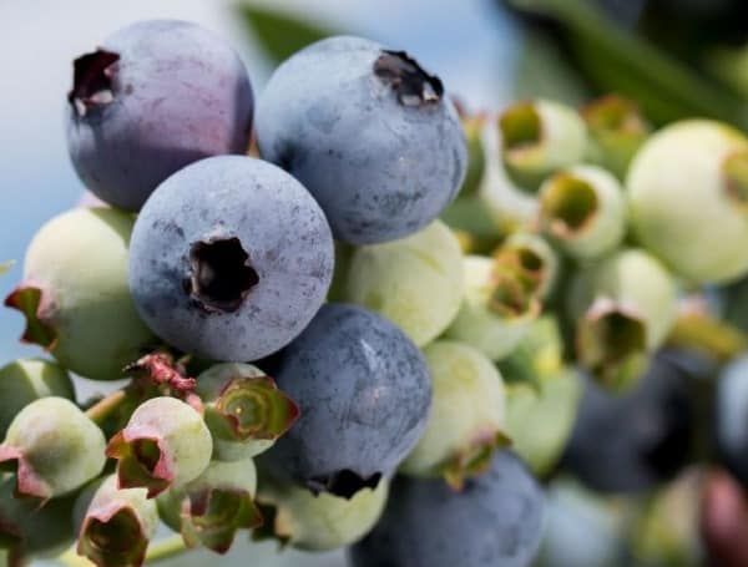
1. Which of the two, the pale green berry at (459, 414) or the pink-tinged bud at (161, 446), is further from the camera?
the pale green berry
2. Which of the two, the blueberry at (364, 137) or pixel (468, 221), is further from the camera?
pixel (468, 221)
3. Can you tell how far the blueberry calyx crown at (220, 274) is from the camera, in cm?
13.9 centimeters
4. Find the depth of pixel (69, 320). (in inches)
5.8 inches
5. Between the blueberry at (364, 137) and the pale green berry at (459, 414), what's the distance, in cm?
2.7 centimeters
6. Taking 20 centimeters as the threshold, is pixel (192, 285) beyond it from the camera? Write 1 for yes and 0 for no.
0
